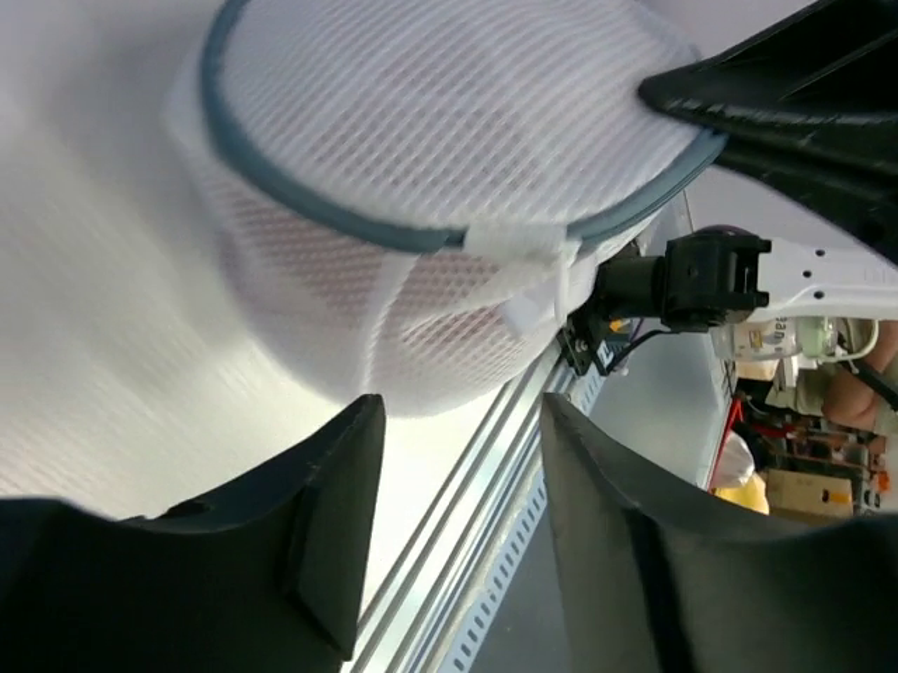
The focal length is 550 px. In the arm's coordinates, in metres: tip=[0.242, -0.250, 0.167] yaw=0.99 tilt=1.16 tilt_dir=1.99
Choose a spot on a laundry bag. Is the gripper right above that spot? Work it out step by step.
Laundry bag: pixel (423, 171)
Where the gripper would land: (198, 384)
Error right in the picture: about -0.008 m, after correcting for the viewing angle (in raw pixels, the point is right of the landing spot)
Error up in the picture: about 0.064 m
Picture right, in the arm's axes = (cos(yaw), sin(yaw)) = (cos(0.99), sin(0.99)) = (0.549, 0.836)
Picture up, in the arm's axes = (-sin(yaw), cos(yaw)) = (-0.836, 0.549)
Move = error right * picture right + error up * picture up = -0.008 * (0.549, 0.836) + 0.064 * (-0.836, 0.549) = (-0.058, 0.028) m
Target = tip + move = (0.242, -0.250) + (-0.058, 0.028) = (0.184, -0.222) m
Length of the move = sqrt((-0.058)^2 + 0.028^2) = 0.064 m
Lined up (within 0.02 m)? 0.064 >= 0.02, so no
